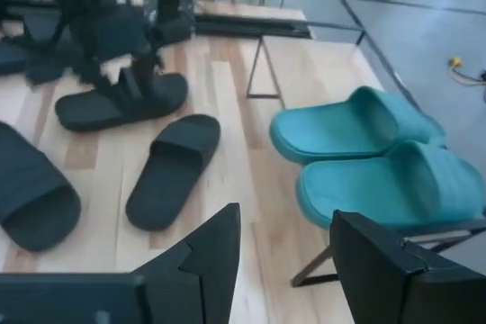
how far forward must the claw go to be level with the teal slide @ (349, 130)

That'd be 29.1 cm.

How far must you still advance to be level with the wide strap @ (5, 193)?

Roughly 23.7 cm.

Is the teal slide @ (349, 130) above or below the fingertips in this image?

In the image, the teal slide @ (349, 130) is above the fingertips.

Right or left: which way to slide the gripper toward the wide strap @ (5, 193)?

Should be left.

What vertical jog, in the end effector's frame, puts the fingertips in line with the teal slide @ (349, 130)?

Go 4.2 cm down.

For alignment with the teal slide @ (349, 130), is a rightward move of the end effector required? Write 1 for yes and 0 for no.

1

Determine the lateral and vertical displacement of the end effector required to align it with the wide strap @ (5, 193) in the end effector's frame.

Move the gripper 33.4 cm left and 11.1 cm down.

